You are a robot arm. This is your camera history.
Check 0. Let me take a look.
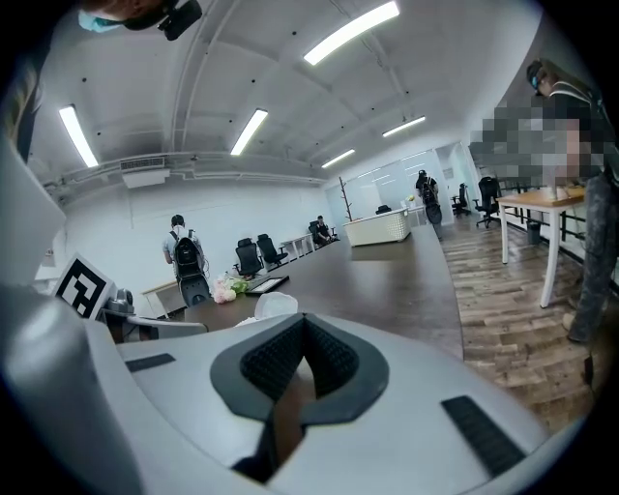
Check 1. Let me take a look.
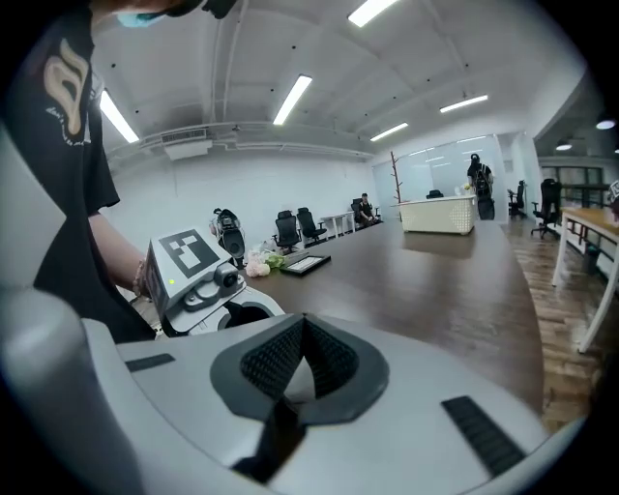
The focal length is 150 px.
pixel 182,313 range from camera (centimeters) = 11
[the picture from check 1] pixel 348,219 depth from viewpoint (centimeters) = 453
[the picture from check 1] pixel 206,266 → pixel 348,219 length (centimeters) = 468
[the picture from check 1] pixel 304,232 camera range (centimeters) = 390
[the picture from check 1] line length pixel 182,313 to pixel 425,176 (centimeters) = 550
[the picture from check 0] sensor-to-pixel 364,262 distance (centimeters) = 52
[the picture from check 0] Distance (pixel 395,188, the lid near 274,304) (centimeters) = 526
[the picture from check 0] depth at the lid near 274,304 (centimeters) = 20
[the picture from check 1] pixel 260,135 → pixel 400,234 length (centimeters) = 409
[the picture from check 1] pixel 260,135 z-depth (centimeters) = 315
